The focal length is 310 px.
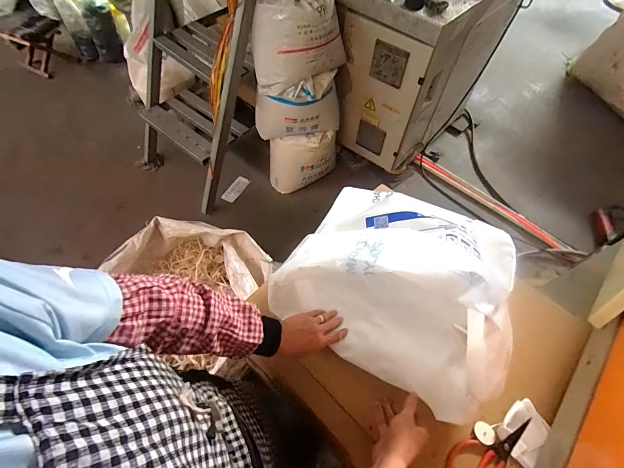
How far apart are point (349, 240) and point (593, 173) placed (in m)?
2.021

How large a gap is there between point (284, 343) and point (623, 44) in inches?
85.81

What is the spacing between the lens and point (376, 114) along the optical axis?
145.4 centimetres

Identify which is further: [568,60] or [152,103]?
[568,60]

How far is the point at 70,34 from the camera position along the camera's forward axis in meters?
1.402

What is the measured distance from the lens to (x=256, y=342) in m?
0.487

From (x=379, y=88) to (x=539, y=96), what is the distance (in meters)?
1.088

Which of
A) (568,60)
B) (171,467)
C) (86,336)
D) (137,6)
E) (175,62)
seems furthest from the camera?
(568,60)

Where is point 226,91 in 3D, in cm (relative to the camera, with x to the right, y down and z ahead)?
(-33.3, -55.7, 123.3)

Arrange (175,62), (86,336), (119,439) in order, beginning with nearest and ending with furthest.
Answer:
(119,439)
(86,336)
(175,62)

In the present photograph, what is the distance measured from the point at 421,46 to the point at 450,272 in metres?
0.956

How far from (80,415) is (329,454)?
3.858ft

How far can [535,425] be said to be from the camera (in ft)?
1.968

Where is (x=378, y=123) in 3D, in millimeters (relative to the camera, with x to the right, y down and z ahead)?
(313, -521, 1486)

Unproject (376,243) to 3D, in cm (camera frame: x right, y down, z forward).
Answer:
(10.7, 1.6, 52.0)

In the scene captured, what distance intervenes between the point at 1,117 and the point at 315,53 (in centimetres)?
132.7

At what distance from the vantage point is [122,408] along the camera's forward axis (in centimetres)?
23.9

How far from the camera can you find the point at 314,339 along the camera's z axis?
1.894 ft

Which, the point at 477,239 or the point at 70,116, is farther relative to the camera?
the point at 70,116

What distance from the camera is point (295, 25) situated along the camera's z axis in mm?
1030

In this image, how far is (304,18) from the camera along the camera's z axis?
1.010 metres

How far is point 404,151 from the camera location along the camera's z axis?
1.684 m

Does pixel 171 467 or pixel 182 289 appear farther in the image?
pixel 182 289
